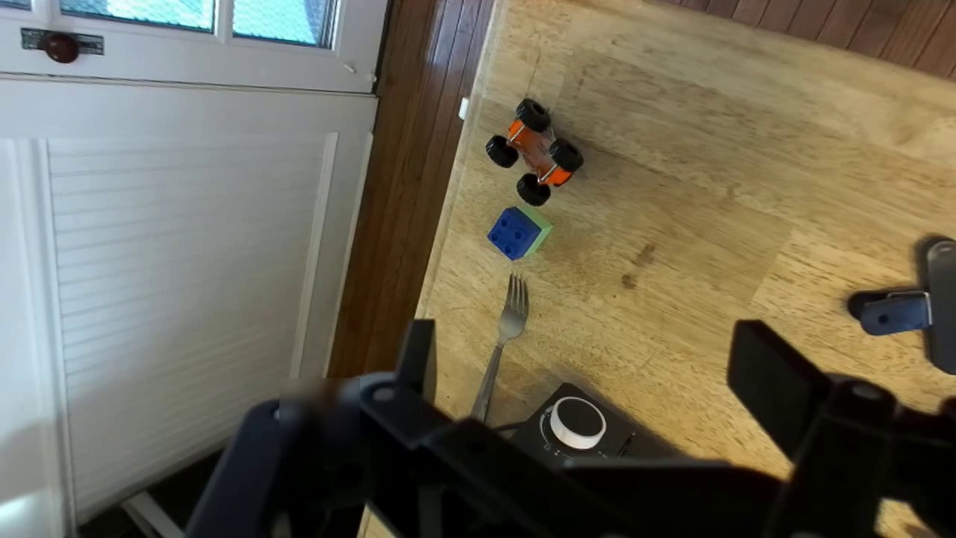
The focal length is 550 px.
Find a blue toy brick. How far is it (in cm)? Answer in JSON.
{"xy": [512, 236], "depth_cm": 45.7}
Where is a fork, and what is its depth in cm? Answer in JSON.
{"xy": [512, 318], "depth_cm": 52.9}
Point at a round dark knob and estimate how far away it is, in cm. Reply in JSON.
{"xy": [61, 45], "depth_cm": 107.1}
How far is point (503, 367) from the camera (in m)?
0.55
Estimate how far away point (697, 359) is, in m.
0.44
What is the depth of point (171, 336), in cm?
164.7
